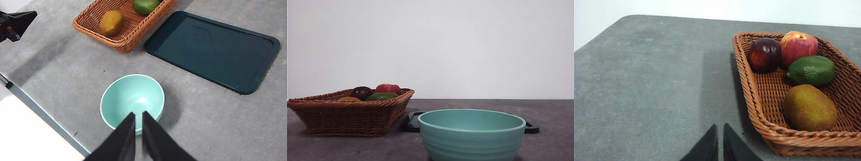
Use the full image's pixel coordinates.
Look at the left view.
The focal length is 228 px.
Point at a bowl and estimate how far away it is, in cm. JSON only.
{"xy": [132, 100], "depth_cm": 46.5}
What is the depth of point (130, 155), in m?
0.10
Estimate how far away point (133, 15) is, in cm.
64.0
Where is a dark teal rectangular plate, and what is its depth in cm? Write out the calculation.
Pixel: (212, 49)
Endpoints: (161, 24), (268, 70)
Span in the image = √((268 − 161)² + (70 − 24)²) = 116 px
Real span ≈ 26.9 cm
Distance from the camera = focal length × real span / span in the image = 228 × 26.9 / 116 = 52.9 cm
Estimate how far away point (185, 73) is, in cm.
49.3
